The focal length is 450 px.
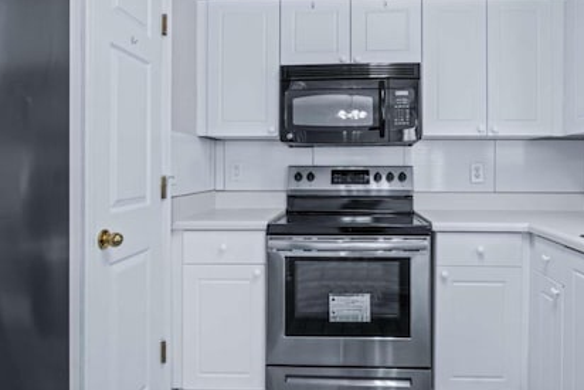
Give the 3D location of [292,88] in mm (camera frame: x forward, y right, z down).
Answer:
(2442, 10, -587)

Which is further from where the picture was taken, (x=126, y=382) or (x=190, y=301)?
(x=190, y=301)

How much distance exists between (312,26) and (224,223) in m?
1.20

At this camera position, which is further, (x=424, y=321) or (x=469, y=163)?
(x=469, y=163)

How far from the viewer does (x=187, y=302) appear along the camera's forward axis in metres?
2.29

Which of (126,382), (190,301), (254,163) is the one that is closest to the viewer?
(126,382)

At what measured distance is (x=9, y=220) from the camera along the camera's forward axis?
2.52 ft

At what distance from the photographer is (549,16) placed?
2.28m

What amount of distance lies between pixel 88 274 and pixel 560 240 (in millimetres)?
1732

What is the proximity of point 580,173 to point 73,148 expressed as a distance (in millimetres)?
2710

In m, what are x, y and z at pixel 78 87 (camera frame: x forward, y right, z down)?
(1.48, -0.67, -0.35)

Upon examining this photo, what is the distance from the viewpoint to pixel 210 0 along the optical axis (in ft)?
8.34

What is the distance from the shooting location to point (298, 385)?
2199 mm

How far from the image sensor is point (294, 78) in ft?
8.01

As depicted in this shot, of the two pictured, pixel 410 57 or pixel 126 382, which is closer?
pixel 126 382

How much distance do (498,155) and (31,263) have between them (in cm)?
254

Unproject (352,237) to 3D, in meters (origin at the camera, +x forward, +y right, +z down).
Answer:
(2.11, 0.29, 0.20)

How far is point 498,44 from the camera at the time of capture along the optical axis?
2345mm

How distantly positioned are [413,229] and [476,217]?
0.45 metres

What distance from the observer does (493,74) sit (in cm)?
237

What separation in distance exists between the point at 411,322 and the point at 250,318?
77 centimetres

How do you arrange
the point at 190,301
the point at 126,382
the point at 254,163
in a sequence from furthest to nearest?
the point at 254,163
the point at 190,301
the point at 126,382

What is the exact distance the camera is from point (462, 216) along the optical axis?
2.37 metres
